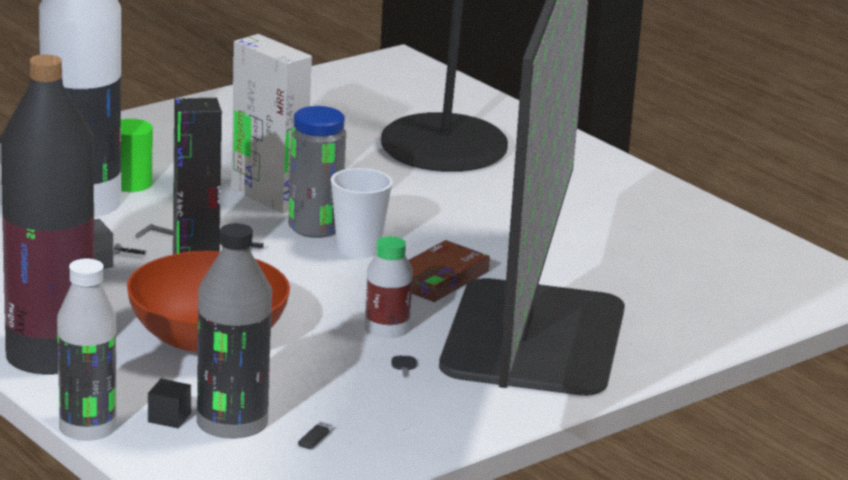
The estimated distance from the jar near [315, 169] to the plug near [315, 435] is 0.45 meters.
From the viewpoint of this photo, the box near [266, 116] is 2.70 meters away.
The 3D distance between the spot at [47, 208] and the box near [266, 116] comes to 0.47 meters.
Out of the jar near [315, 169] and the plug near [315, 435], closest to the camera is the plug.
